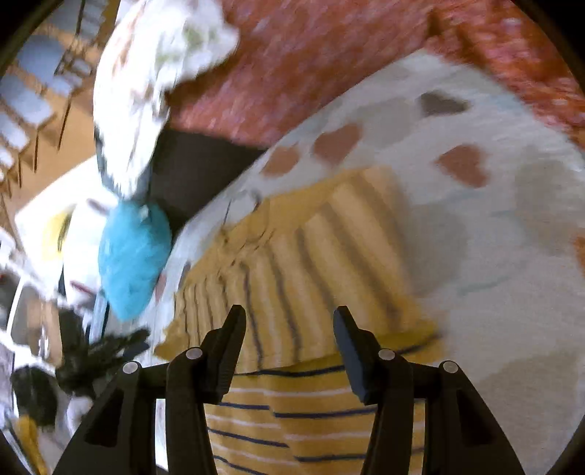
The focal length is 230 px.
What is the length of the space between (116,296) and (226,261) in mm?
484

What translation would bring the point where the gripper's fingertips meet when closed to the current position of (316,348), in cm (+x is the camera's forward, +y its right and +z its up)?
(4.7, 2.2, -4.7)

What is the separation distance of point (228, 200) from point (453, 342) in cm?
46.3

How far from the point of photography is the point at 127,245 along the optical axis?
504 millimetres

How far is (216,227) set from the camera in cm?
44.4

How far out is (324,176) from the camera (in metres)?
0.29

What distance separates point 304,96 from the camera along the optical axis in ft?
1.21

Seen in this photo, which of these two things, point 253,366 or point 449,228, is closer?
point 449,228

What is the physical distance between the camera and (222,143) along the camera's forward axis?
1.471 ft

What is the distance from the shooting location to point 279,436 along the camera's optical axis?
0.16 meters

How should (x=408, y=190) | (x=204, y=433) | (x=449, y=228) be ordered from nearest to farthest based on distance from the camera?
1. (x=204, y=433)
2. (x=449, y=228)
3. (x=408, y=190)

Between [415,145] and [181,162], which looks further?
[181,162]

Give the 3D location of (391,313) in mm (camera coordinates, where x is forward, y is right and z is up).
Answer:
(145, 74, -46)

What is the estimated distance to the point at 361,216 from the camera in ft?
0.63

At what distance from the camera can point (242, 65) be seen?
0.30 metres

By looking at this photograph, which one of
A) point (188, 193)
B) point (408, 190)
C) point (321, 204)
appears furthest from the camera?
point (188, 193)

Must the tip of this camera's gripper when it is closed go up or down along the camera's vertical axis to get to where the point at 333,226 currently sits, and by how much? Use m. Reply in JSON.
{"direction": "up", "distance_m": 0.058}

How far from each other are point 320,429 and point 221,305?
0.633 ft

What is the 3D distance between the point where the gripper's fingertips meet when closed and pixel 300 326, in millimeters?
71

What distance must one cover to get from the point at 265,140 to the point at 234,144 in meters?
0.07

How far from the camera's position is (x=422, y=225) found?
17.8 cm

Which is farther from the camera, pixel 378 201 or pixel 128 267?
pixel 128 267

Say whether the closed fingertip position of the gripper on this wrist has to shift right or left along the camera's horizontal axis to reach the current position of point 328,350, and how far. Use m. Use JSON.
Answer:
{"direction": "right", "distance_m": 0.032}

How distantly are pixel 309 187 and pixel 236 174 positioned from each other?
0.998ft

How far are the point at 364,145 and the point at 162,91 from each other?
0.33 metres

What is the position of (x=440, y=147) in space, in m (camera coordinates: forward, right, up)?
(0.188, 0.168, 0.114)

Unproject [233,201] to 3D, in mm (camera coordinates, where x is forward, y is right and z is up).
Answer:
(440, -111, 97)
